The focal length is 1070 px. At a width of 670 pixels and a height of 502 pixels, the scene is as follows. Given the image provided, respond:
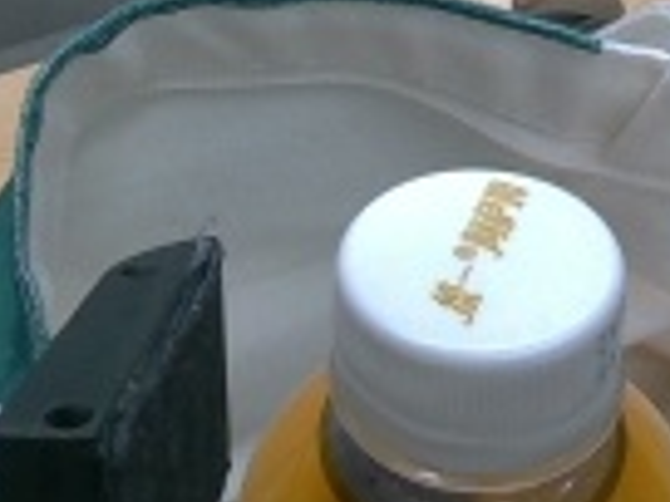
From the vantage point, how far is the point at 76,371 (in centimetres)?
7.9

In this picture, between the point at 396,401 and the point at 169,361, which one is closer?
the point at 169,361

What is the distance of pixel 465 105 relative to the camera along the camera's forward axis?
18.3cm

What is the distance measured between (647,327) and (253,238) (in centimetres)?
10.2

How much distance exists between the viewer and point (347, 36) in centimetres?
17.3

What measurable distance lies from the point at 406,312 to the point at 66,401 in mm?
37

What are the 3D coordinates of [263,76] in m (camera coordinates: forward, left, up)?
(0.181, 0.012, 0.029)

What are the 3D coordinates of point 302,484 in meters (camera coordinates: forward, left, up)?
(0.125, 0.004, -0.027)

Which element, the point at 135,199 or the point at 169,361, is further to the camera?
the point at 135,199

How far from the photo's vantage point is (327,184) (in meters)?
0.214

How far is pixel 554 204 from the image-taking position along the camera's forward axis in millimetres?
102

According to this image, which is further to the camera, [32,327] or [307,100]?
[307,100]

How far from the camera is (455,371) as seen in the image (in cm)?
9.9

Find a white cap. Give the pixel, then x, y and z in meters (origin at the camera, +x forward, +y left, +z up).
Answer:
(480, 278), at (0.105, -0.014, -0.003)

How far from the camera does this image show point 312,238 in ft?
0.749

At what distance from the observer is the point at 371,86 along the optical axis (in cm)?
18.5
